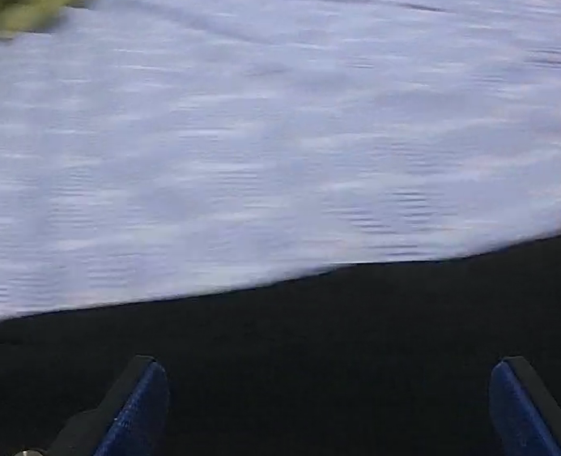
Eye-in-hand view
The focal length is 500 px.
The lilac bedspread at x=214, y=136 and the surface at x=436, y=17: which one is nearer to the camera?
lilac bedspread at x=214, y=136

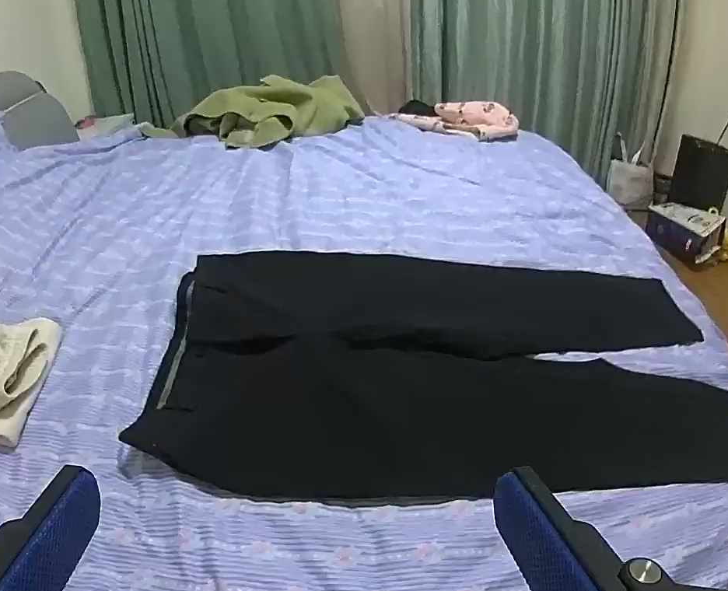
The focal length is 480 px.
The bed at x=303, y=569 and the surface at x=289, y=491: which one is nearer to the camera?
bed at x=303, y=569

